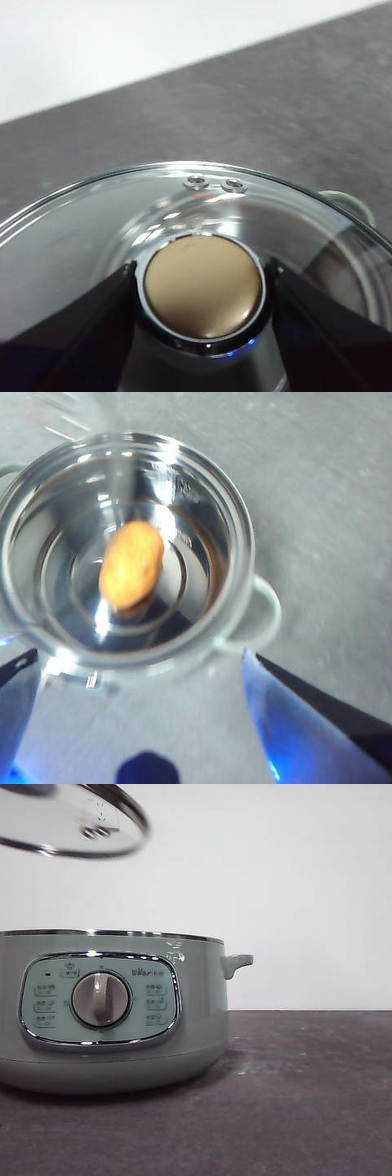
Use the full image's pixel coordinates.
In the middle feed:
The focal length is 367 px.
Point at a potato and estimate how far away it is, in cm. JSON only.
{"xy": [130, 566], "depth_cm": 34.4}
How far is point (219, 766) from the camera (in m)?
0.388
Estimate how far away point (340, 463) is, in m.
0.488
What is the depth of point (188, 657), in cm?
29.1
